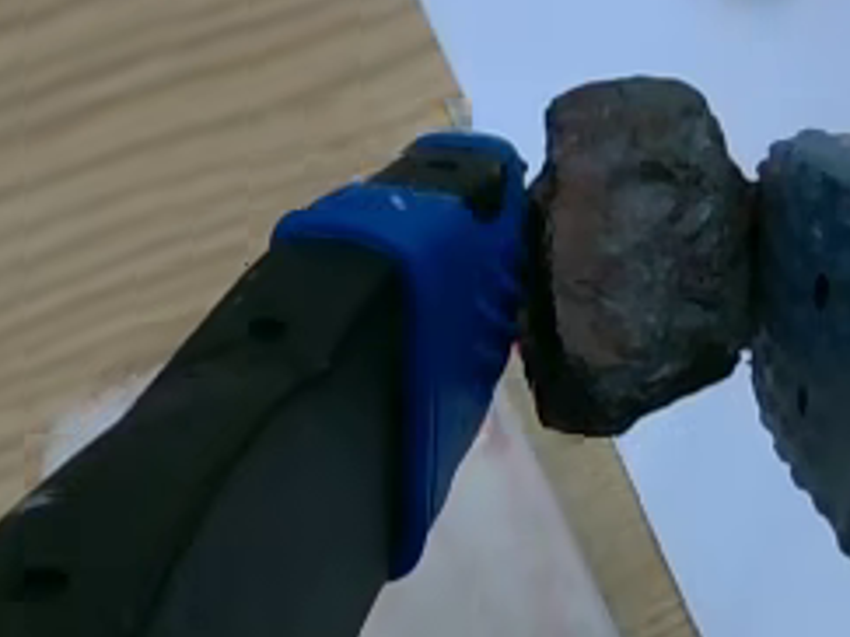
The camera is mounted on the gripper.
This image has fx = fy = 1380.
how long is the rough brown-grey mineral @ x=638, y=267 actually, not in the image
3.3 centimeters
